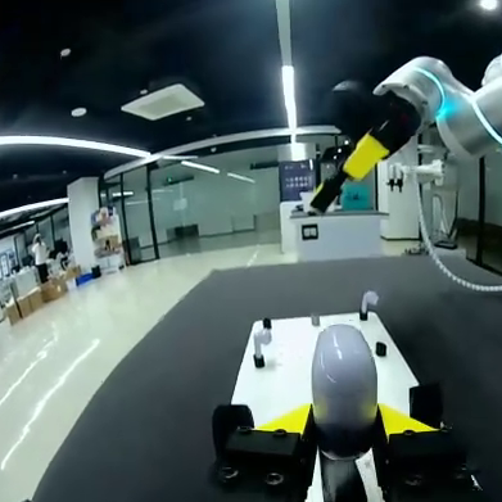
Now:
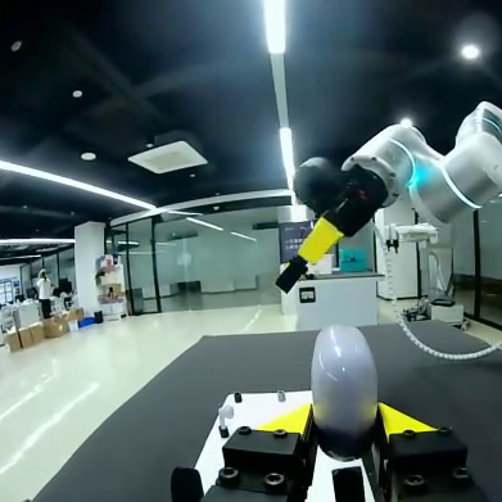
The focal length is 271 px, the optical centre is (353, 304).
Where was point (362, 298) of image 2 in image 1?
[365, 236]
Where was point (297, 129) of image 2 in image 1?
[300, 67]
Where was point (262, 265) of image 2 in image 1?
[261, 204]
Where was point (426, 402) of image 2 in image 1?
[464, 328]
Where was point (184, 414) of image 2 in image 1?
[204, 347]
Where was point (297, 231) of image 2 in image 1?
[297, 170]
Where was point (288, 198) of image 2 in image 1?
[288, 137]
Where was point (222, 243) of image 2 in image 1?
[219, 185]
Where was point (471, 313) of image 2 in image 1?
[474, 258]
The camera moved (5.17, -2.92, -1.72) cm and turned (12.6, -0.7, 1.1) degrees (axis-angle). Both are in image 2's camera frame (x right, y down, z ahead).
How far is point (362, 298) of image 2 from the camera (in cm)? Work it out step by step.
In image 1: (365, 236)
Lens distortion: small
Without the rotation = (365, 236) rotated by (-12.6, 0.7, -1.1) degrees = (367, 297)
Shift in x = 367 − 362 = 5 px, too small to triangulate
Depth by eye ≈ 266.2 cm
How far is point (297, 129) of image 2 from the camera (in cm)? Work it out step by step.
In image 1: (300, 67)
Lens distortion: too large to triangulate
Depth by eye ≈ 299.1 cm
